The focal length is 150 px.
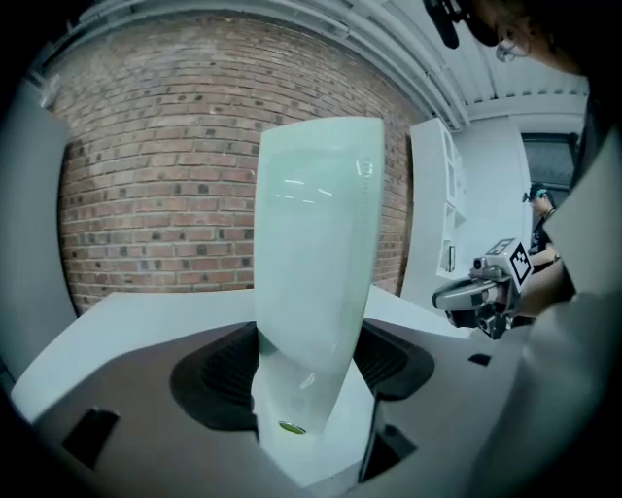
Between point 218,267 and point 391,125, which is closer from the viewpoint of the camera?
point 218,267

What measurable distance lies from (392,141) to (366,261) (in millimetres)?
1303

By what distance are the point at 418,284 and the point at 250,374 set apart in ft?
4.112

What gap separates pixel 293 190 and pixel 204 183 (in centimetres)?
61.2

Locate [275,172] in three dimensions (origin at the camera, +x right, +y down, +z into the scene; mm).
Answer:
(-15, -36, 63)

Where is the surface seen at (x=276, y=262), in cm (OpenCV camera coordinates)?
(-1.5, 0.6, 6.7)

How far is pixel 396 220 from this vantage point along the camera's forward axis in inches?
38.82

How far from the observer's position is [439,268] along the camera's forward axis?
0.827 meters

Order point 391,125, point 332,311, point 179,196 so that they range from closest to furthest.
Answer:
point 332,311 → point 179,196 → point 391,125

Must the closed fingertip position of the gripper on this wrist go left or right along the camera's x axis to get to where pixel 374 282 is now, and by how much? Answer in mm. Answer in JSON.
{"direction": "right", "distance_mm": 467}

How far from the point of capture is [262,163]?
6.6cm

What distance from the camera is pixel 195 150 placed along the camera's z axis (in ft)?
1.395

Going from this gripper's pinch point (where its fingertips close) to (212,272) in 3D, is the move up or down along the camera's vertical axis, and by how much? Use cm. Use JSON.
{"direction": "down", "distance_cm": 4.5}

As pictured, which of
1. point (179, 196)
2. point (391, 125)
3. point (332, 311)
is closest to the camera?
point (332, 311)

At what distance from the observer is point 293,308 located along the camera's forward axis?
6.6 cm

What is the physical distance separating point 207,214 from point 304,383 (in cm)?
61.6

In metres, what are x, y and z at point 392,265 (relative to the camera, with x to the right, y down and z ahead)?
(0.651, 0.126, 1.043)

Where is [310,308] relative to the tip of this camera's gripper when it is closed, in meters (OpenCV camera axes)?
(-0.007, -0.026, -0.046)

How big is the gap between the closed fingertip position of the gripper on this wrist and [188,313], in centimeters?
49.1

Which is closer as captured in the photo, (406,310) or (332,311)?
(332,311)

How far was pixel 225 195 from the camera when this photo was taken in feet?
1.690

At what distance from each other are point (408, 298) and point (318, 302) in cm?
129.7

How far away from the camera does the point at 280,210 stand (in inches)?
2.51

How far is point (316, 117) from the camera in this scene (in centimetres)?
60.5

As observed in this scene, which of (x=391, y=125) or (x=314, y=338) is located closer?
(x=314, y=338)

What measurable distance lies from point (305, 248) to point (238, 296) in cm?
56.5

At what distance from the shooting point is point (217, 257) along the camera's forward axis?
539 millimetres
